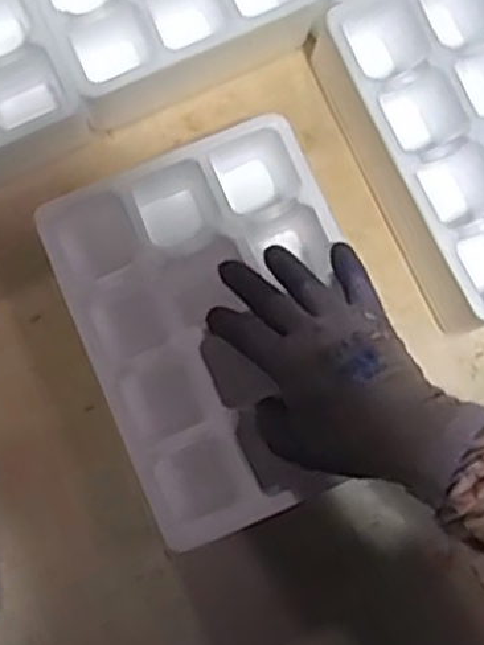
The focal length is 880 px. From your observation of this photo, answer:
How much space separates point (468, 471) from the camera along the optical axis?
1.519ft

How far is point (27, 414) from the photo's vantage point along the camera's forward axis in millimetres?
621

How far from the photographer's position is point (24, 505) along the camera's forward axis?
617 mm

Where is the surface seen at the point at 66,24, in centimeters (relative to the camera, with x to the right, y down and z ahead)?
(-12.4, -21.1, 60.1)

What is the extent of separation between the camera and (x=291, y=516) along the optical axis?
0.627 m

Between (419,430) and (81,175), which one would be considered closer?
(419,430)

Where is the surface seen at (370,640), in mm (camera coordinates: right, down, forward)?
(88, 221, 633)

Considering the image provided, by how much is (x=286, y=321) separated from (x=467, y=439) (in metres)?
0.130

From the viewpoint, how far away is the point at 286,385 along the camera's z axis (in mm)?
528

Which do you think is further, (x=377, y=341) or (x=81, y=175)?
(x=81, y=175)

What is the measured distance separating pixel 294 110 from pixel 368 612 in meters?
0.375

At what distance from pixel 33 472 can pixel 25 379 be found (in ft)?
0.216

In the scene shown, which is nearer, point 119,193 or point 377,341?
point 377,341

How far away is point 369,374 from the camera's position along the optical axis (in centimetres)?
50.7

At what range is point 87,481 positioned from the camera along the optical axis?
2.046 feet

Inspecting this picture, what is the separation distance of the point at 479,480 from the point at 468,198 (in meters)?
0.265

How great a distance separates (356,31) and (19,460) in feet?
1.301

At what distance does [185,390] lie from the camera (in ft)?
2.080

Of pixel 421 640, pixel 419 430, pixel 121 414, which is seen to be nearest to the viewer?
pixel 419 430

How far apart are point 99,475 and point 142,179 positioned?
0.212 meters

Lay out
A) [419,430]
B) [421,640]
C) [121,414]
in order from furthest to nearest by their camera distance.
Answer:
[421,640] → [121,414] → [419,430]

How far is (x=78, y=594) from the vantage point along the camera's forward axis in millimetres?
616

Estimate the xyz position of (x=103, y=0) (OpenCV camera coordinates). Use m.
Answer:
(-0.098, -0.229, 0.606)
